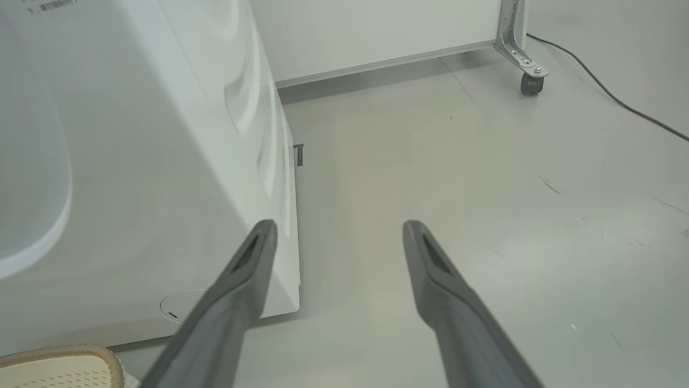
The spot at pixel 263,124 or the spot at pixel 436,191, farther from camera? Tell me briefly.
Farther: the spot at pixel 436,191
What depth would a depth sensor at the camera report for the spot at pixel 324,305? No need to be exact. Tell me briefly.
Roughly 46 cm from the viewpoint.
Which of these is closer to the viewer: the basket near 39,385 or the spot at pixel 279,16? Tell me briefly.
The basket near 39,385 is nearer.
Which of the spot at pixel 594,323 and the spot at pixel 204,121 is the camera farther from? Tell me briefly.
I think the spot at pixel 594,323.
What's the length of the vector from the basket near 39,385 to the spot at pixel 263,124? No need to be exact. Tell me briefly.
Approximately 42 cm.
